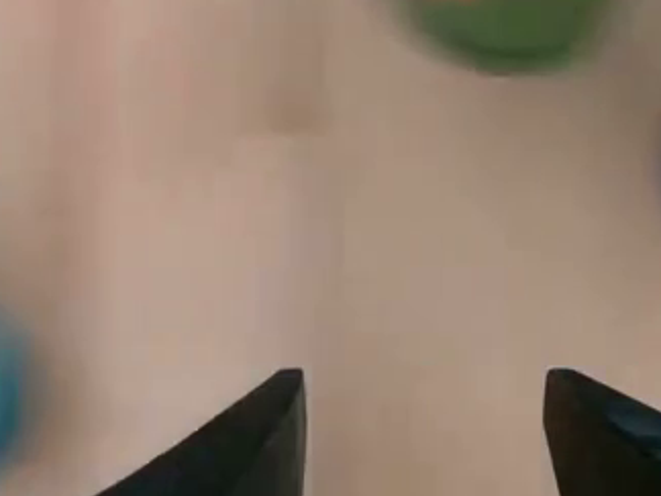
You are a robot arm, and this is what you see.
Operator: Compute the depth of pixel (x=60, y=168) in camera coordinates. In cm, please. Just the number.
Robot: 22.7
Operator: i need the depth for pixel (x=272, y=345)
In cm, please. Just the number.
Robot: 21.0
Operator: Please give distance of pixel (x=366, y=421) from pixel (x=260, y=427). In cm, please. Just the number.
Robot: 12.7
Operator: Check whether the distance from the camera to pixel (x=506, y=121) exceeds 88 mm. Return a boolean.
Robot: true
